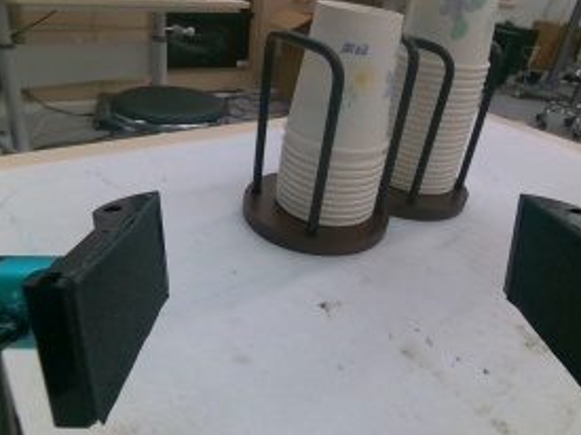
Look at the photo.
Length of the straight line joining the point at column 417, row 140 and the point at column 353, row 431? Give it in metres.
0.229 metres
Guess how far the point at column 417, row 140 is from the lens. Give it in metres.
0.350 metres
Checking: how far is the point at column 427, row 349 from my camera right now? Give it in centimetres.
23.8 centimetres
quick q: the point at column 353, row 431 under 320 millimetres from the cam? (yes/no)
Yes
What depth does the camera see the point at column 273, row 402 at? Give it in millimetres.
199 millimetres
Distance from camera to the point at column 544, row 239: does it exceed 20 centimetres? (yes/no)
No
